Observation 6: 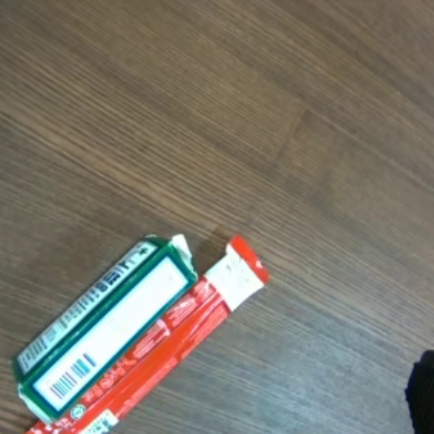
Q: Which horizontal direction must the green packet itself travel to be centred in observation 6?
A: right
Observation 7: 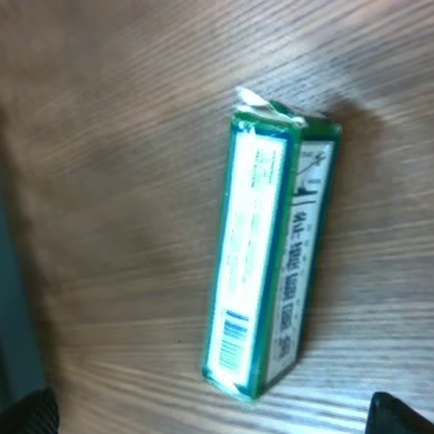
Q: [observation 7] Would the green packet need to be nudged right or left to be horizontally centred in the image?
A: left
